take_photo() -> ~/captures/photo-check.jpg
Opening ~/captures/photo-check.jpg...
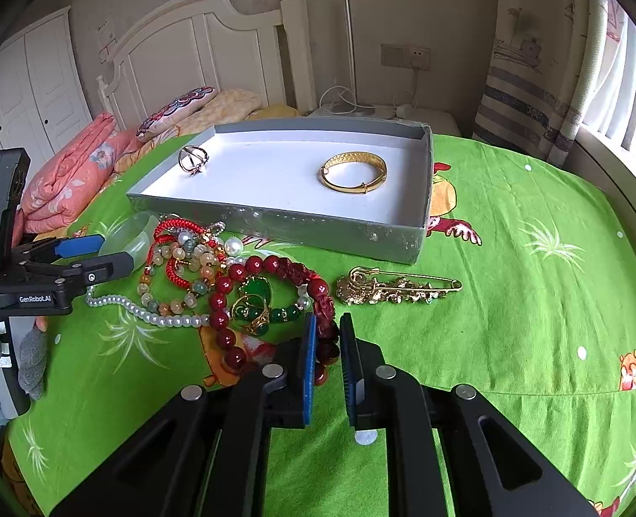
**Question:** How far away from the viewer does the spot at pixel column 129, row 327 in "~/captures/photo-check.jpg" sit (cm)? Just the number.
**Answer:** 14.7

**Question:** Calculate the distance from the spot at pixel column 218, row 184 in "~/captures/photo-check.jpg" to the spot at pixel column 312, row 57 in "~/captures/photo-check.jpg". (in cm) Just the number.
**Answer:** 85.9

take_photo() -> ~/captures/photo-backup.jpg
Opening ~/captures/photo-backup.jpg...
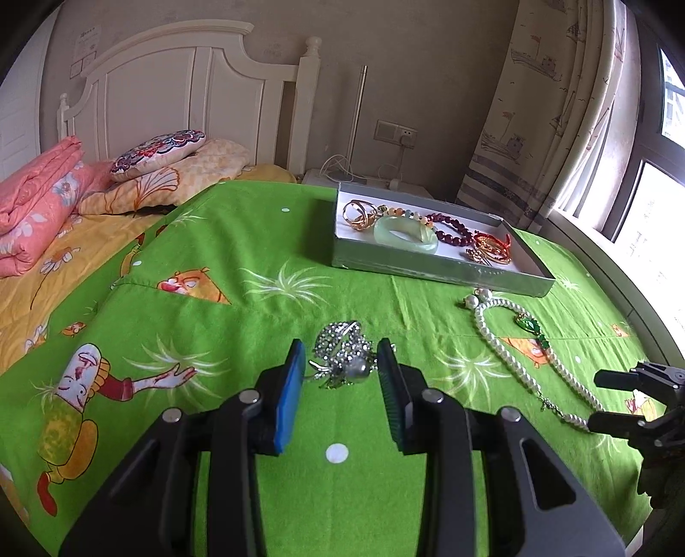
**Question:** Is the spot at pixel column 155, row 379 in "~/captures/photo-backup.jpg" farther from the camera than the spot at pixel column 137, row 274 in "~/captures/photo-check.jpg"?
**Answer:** no

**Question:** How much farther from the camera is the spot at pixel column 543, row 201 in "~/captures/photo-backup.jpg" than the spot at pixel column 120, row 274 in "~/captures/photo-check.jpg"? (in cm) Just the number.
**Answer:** 39.7

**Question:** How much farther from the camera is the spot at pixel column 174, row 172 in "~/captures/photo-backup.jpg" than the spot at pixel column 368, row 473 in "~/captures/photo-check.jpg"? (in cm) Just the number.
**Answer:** 52.6

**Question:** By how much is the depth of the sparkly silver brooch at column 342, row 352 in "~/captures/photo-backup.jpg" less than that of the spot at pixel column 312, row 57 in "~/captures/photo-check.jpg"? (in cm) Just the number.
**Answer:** 65.0

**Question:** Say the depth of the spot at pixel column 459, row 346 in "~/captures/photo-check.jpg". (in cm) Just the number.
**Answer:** 11.6

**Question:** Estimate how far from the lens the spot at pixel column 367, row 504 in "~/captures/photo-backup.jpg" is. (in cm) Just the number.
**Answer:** 10.1

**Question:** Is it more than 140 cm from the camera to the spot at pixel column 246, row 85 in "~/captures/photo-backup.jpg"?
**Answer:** no

